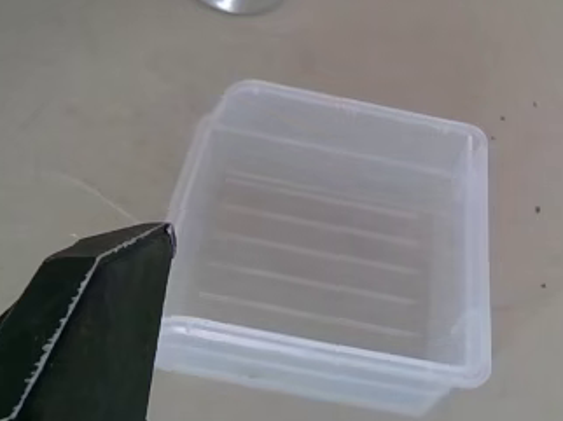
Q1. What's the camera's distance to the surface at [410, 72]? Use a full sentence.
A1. The surface at [410, 72] is at a depth of 13.1 in.

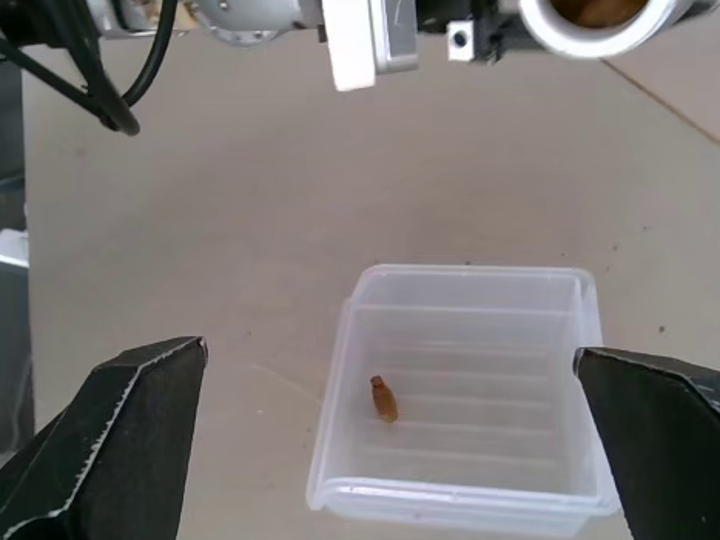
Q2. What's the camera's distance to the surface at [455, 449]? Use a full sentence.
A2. The surface at [455, 449] is at a depth of 9.8 in.

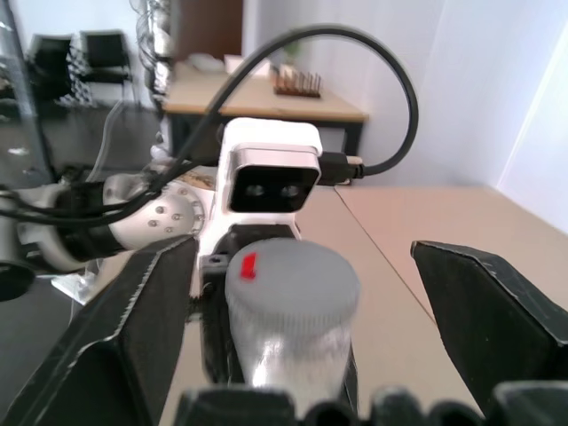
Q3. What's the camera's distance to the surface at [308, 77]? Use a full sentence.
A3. The surface at [308, 77] is at a depth of 54.2 in.

